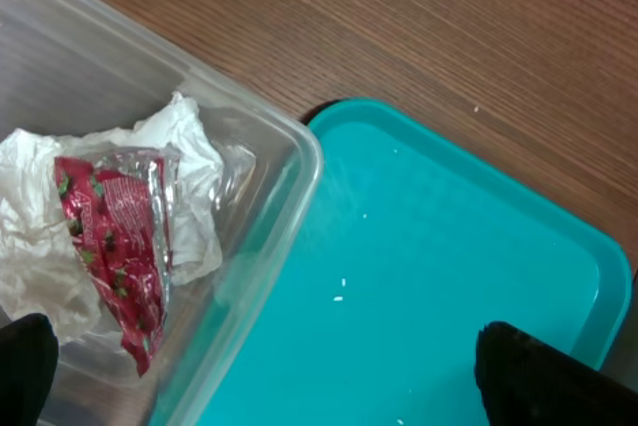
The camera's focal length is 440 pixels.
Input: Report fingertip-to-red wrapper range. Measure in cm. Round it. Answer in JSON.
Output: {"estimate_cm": 17}
